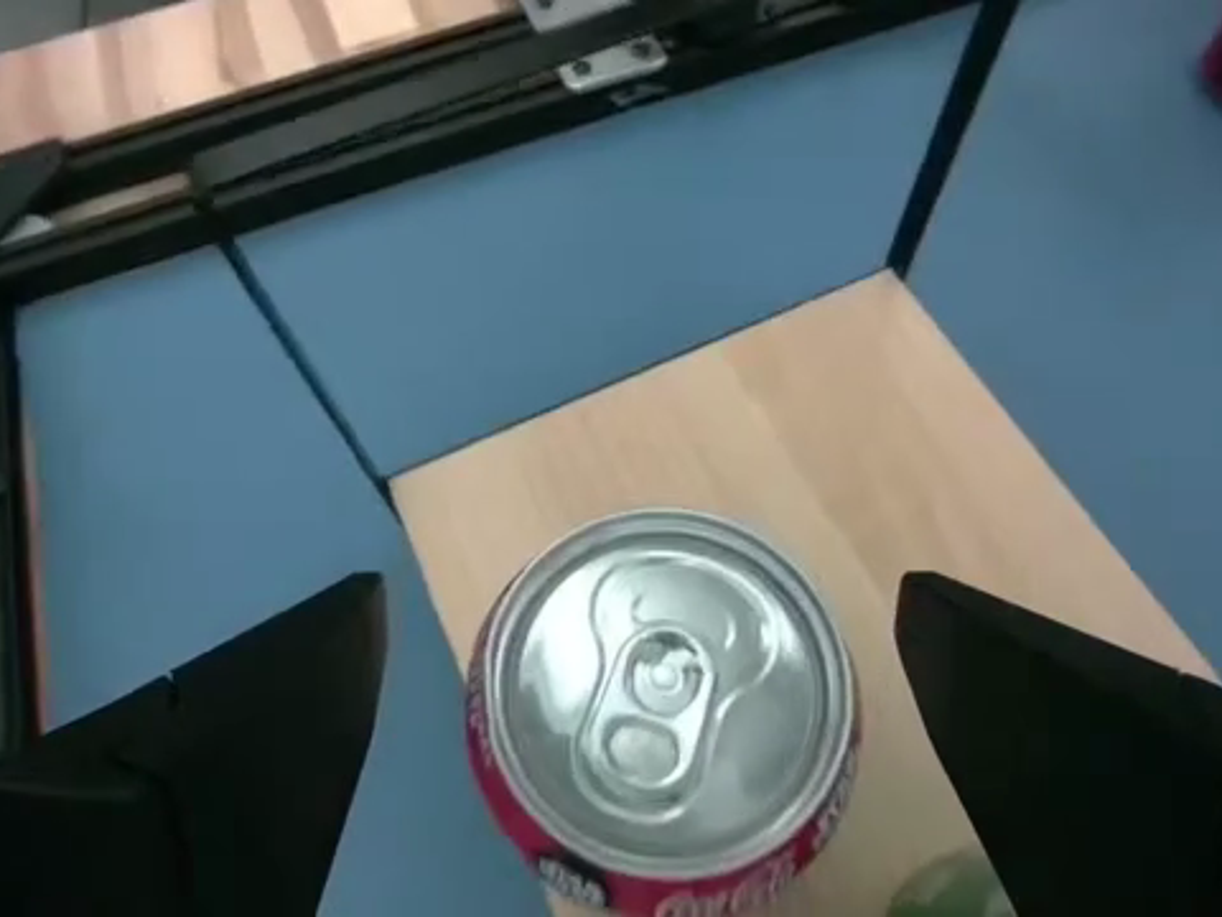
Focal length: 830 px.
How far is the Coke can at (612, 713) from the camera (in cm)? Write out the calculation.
True span: about 5.6 cm
Opposite edges: (469, 713), (854, 713)
Span in the image = 854 - 469 = 385 px
Depth = focal length * true span / span in the image = 830 * 5.6 / 385 = 12.1 cm
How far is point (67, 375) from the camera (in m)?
0.365
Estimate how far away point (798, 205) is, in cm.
37.9
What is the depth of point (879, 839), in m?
0.219
